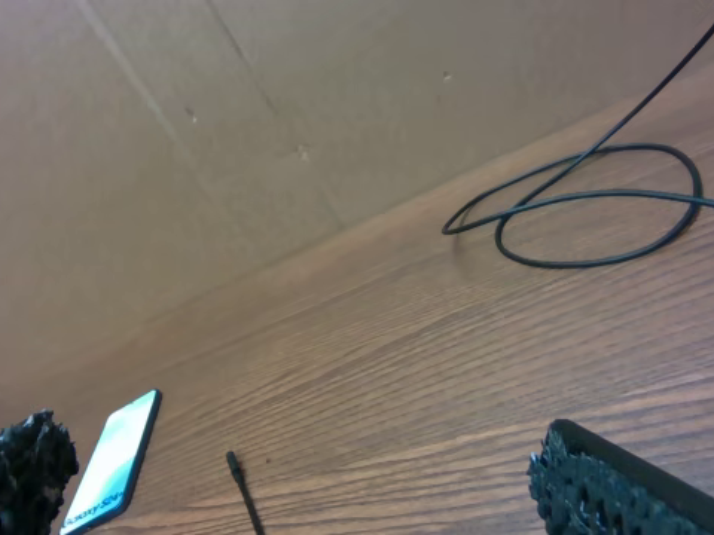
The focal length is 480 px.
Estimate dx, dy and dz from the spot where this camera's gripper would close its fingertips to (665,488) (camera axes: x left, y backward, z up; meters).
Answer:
(-0.052, 0.024, 0.004)

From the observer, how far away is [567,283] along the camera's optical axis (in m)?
0.36

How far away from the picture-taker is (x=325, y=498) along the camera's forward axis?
31.5 cm

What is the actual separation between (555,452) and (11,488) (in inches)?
3.74

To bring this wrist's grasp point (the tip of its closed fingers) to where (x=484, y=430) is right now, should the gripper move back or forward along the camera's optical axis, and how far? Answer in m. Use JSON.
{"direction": "forward", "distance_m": 0.204}

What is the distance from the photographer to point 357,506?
11.76 inches

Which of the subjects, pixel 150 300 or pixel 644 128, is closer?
pixel 644 128

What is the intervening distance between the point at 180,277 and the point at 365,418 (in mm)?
464

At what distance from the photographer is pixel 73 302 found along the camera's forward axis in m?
0.76

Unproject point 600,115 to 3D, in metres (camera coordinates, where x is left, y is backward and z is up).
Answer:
(-0.260, -0.544, 0.165)

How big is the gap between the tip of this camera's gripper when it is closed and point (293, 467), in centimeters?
28.1

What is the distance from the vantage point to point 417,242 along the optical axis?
52.2 centimetres

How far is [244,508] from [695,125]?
0.48 m

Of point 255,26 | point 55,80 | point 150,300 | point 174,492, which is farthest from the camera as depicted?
point 150,300

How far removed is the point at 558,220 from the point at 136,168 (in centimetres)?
52.6

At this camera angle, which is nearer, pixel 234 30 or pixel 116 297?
pixel 234 30

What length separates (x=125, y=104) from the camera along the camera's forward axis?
0.59 meters

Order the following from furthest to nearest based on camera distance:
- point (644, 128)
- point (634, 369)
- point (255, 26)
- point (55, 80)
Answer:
1. point (55, 80)
2. point (255, 26)
3. point (644, 128)
4. point (634, 369)

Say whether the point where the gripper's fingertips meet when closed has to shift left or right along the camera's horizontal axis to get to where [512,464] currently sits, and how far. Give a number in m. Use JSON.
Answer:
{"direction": "right", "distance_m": 0.094}

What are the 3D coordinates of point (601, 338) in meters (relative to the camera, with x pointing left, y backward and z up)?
(-0.150, -0.312, -0.043)

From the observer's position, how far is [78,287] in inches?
29.35

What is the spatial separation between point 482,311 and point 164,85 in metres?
0.47

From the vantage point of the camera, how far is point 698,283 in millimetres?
310

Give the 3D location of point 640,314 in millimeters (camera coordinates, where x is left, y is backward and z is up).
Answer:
(-172, -313, -29)

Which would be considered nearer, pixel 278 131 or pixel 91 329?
pixel 278 131

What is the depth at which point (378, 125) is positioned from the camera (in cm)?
58.3

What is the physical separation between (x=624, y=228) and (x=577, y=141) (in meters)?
0.18
